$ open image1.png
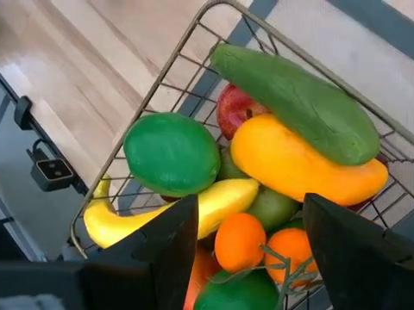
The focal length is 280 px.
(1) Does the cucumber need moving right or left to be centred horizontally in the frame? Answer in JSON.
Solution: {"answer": "left"}
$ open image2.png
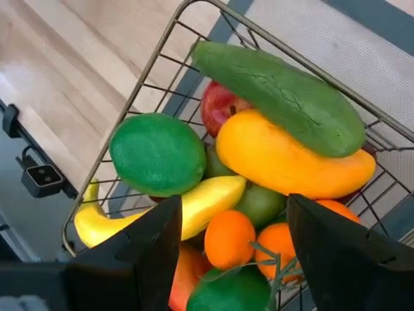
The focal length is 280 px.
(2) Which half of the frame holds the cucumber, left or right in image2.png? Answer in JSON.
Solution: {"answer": "right"}
